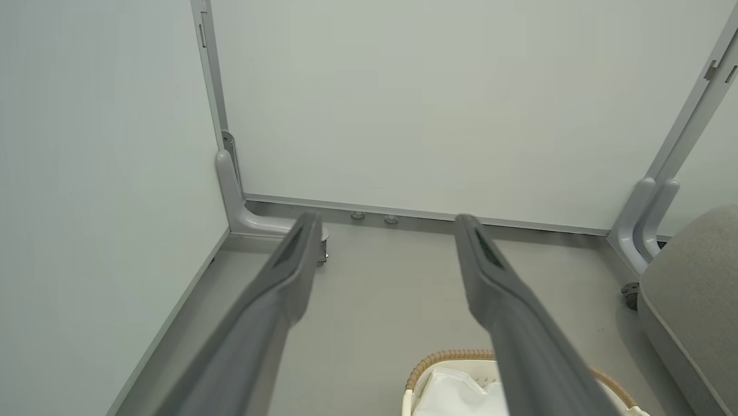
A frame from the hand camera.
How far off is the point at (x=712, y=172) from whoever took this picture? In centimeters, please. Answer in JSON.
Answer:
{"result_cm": 75.7}
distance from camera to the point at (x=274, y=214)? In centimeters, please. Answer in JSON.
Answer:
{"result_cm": 94.0}
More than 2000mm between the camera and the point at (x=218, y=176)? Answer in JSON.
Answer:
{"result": false}
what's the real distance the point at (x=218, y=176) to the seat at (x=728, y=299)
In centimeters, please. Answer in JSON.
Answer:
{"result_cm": 91.2}
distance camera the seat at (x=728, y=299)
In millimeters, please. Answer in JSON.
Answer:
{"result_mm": 447}
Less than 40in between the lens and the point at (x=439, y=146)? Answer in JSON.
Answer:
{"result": true}
